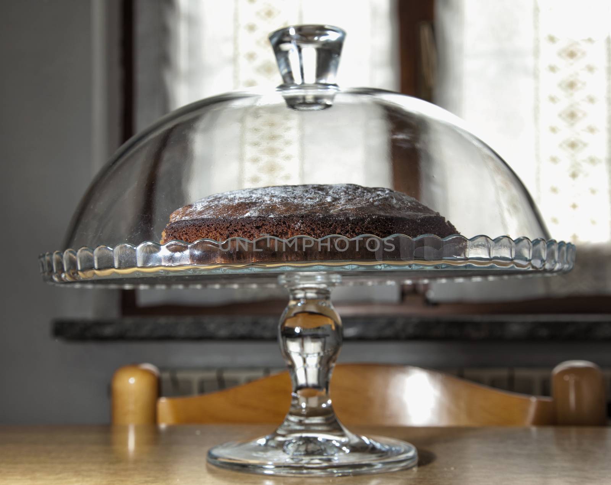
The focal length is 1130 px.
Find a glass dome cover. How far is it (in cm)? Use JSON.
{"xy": [293, 158], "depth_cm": 75.2}
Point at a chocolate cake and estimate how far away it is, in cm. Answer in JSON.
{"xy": [305, 213], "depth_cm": 63.6}
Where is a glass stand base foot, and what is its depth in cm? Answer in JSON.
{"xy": [316, 455], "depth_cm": 68.8}
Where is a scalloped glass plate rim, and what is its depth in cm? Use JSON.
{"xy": [406, 263], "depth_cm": 60.8}
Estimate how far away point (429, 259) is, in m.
0.61
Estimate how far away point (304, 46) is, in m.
0.75
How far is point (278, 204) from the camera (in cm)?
65.0
